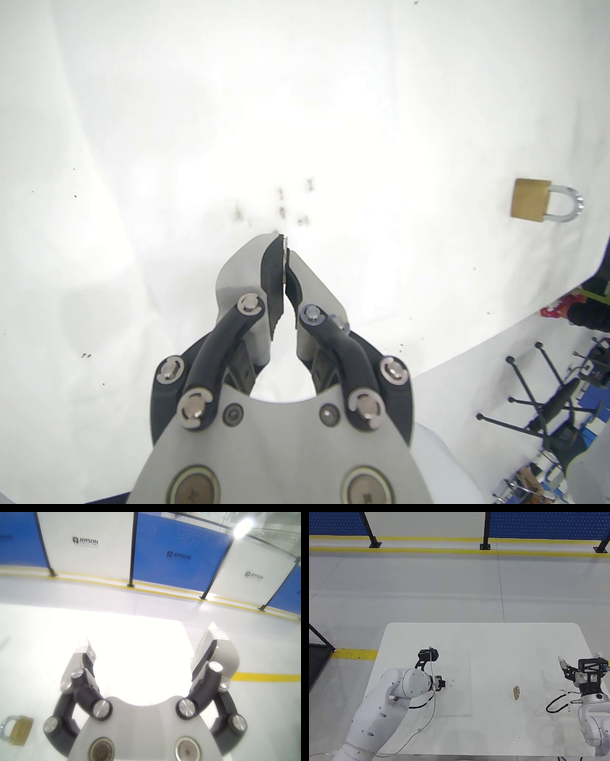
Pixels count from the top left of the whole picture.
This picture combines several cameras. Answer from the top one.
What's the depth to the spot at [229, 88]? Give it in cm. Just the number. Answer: 13.3
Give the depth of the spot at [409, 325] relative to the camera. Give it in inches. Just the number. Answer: 10.2
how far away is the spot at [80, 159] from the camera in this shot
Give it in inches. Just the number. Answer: 4.7
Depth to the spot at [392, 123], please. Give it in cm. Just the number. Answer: 17.3
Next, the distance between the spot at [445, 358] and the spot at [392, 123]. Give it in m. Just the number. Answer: 0.315
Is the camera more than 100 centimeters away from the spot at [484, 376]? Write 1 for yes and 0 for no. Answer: 1
